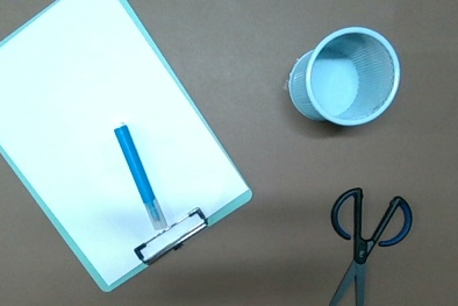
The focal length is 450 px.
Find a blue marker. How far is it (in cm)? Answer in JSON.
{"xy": [122, 132], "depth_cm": 51.4}
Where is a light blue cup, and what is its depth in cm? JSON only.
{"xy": [344, 82], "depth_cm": 51.2}
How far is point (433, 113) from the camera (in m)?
0.526
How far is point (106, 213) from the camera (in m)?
0.544
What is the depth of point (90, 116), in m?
0.524
